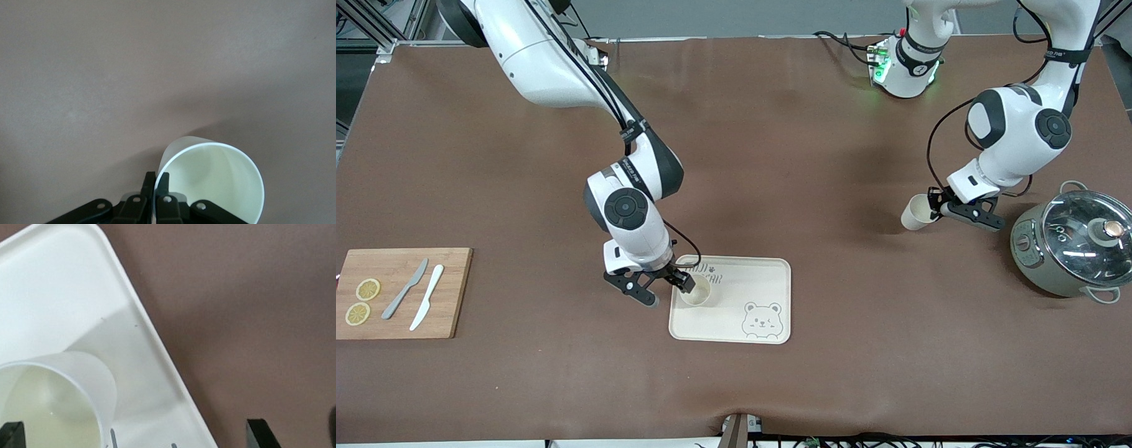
Q: fingertip offset to the cup at <37, 433> in gripper frame? Answer in millimetres. No need to be exact.
=> 67 mm to the left, 41 mm down and 72 mm forward
